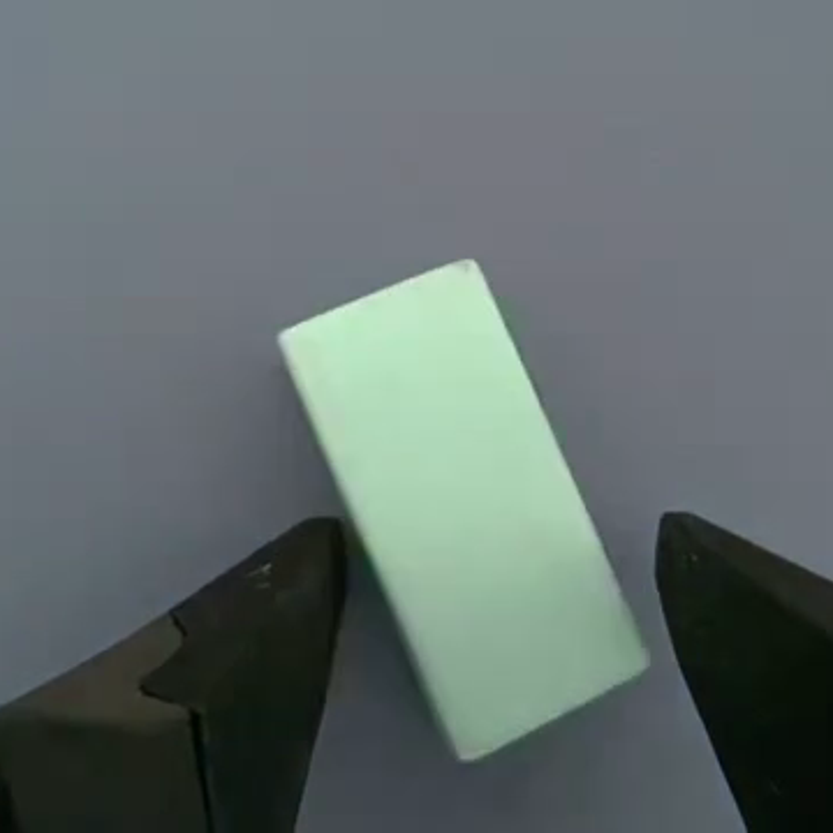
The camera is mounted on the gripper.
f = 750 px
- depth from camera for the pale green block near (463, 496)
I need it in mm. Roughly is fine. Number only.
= 91
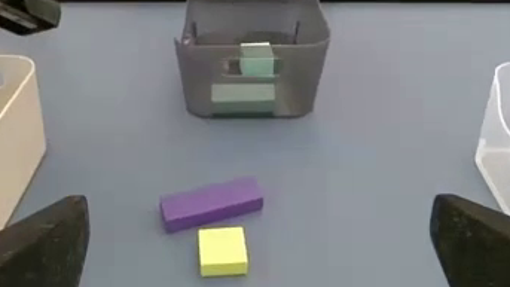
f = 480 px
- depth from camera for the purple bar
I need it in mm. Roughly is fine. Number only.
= 354
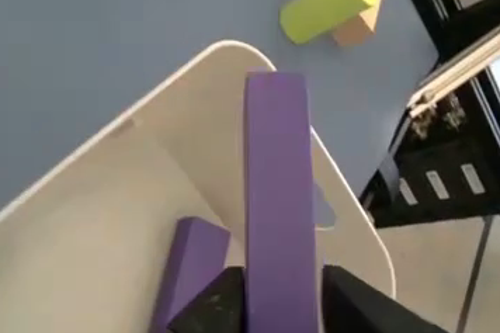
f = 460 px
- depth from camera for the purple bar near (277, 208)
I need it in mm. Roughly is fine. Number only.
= 93
